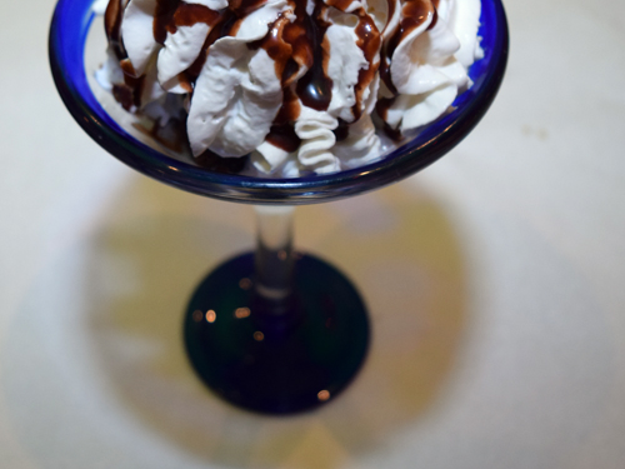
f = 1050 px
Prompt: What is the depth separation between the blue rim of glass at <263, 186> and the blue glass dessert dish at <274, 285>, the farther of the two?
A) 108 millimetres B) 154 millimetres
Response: A

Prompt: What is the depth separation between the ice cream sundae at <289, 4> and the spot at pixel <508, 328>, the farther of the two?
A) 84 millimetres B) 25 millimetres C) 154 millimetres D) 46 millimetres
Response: A

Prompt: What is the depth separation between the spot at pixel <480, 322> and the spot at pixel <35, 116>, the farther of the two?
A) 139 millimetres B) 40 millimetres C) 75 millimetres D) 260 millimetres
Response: C

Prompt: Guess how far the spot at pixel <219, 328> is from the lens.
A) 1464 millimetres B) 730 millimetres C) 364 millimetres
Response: C

